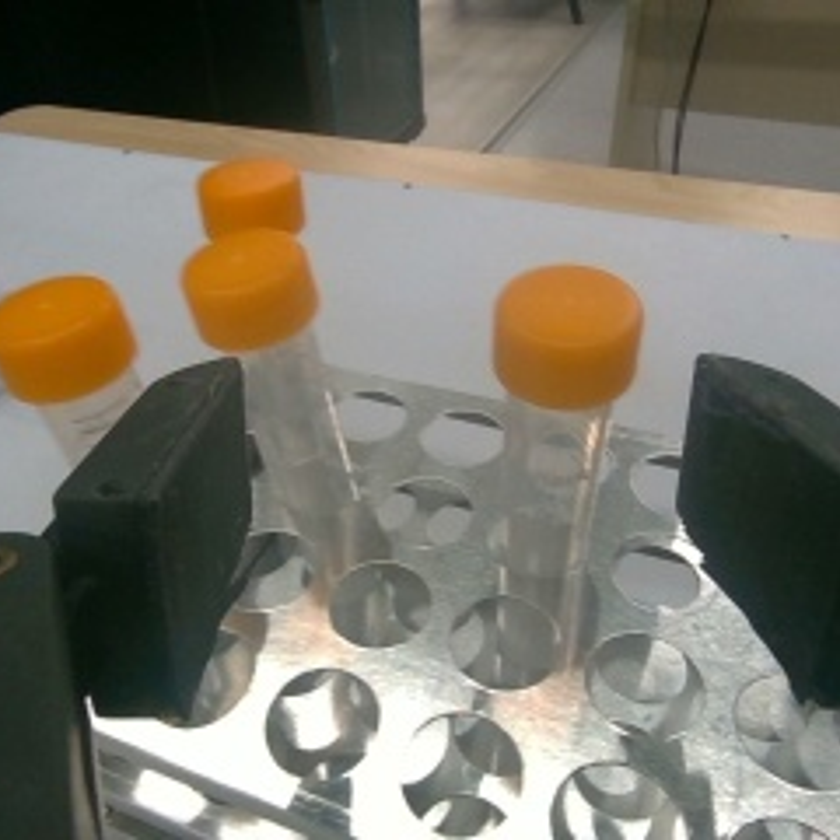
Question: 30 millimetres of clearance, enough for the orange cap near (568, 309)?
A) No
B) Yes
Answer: B

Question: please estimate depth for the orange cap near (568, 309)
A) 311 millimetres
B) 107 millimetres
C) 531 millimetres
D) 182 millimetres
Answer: B

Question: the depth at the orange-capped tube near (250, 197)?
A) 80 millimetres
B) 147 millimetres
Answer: B

